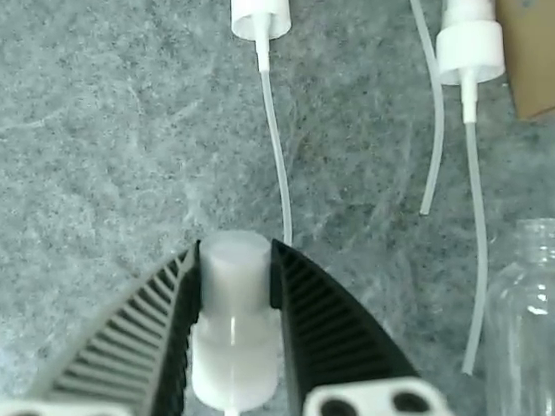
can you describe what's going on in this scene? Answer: a gripper with black ridged fingers is holding a white pump or spray top over a mottled grey surface. more white tops with thin plastic tubes lie nearby, along with a clear bottle and a bit of something brown and cardboard-like at the edge.
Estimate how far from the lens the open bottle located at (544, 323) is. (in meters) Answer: 0.166 meters
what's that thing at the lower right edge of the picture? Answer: a clear, see-through bottle
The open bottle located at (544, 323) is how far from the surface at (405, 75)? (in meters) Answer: 0.104 meters
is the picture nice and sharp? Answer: not really, it's a bit soft and grainy, though the main things are still easy to make out.
